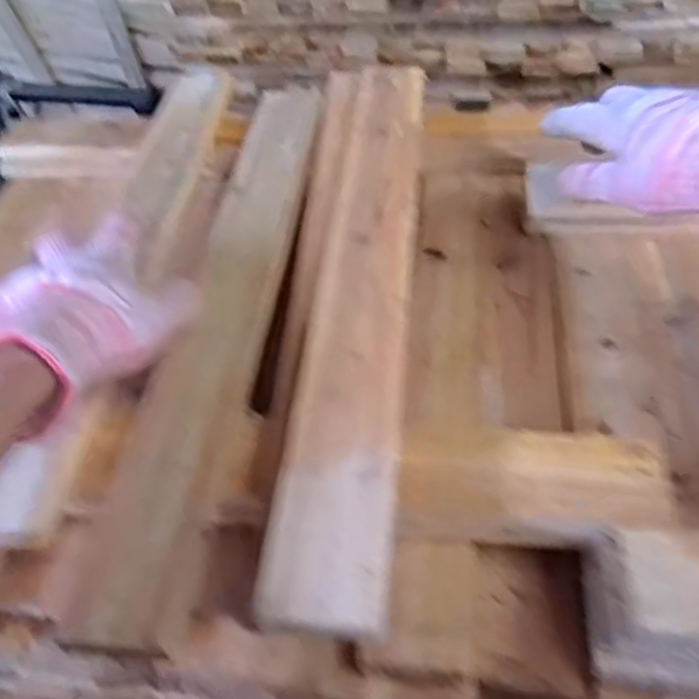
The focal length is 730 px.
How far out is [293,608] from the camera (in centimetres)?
30.4

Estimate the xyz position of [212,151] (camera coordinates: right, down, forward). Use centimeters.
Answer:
(-11.7, -16.9, 61.7)

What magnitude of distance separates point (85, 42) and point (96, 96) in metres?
0.174

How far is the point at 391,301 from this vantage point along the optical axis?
0.431 meters

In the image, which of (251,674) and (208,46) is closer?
(251,674)

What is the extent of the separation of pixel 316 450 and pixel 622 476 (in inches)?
6.16

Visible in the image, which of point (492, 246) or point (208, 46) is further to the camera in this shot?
point (208, 46)

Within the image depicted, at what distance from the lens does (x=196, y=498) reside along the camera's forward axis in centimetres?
36.6

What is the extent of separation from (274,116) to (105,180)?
161 mm

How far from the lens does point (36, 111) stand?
5.495ft

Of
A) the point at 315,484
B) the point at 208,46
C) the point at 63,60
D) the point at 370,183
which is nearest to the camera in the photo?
the point at 315,484

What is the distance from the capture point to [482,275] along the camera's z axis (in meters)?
0.535

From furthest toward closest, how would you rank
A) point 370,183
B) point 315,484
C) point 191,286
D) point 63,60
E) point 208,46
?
point 63,60, point 208,46, point 370,183, point 191,286, point 315,484

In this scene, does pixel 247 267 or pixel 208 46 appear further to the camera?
pixel 208 46

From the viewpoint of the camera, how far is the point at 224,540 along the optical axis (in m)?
0.391

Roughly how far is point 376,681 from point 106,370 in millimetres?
202

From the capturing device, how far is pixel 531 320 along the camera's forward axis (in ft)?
1.633

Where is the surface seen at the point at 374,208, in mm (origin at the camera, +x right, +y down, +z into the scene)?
(17, -95, 492)

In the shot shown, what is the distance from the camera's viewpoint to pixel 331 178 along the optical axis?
1.767ft

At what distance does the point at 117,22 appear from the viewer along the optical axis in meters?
1.420

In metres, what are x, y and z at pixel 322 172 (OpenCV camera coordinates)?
(-0.020, -0.134, 0.547)

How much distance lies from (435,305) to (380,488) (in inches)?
7.96

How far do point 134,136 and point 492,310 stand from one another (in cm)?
35.0
